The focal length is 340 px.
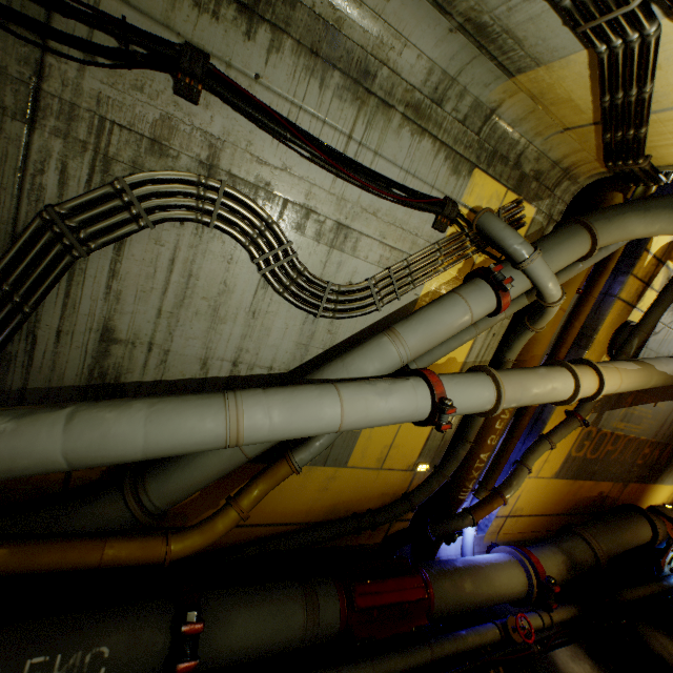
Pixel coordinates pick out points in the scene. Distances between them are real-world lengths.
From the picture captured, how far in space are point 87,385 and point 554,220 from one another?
251 inches

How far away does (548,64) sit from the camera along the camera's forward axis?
316 cm

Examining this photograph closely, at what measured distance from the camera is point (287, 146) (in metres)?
3.28

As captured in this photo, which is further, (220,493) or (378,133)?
(220,493)

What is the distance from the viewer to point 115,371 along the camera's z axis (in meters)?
3.42

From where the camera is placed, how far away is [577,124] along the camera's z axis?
3.82 m

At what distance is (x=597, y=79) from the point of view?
10.2ft

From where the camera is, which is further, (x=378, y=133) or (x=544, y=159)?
(x=544, y=159)

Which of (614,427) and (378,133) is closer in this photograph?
(378,133)

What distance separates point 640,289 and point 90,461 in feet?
29.0

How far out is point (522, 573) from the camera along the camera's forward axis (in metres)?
6.19

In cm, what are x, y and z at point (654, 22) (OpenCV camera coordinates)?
(222, -219, 234)

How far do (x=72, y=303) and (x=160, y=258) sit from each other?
2.86ft

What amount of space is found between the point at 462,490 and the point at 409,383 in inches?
144

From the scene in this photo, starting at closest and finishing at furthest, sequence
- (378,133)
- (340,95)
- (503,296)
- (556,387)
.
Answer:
(340,95) → (378,133) → (503,296) → (556,387)

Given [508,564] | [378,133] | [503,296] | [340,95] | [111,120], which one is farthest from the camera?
[508,564]

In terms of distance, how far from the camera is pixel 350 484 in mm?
5273

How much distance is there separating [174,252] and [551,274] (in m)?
4.22

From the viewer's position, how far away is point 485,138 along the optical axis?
410 cm

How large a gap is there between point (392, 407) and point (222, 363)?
1.95m

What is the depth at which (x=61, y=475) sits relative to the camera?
140 inches

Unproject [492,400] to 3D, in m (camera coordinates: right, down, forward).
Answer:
(1.83, 0.75, 3.94)

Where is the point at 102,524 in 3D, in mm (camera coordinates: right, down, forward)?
(-2193, 1760, 3154)
